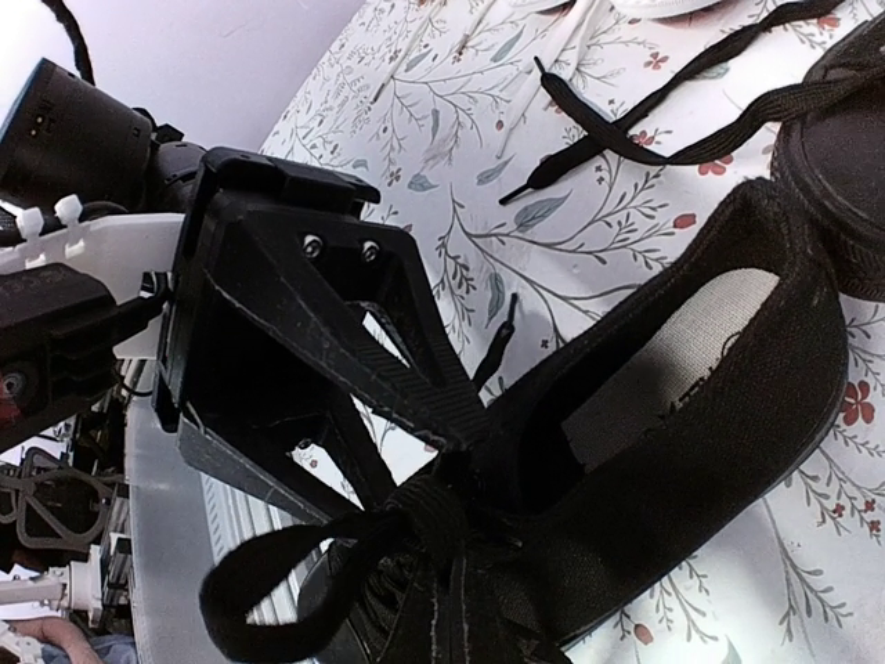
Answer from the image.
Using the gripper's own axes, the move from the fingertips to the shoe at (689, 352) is 7.2 centimeters right, 2.6 centimeters up and 5.1 centimeters forward.
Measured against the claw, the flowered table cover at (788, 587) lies right.
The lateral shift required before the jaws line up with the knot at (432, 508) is 0.4 centimeters left.
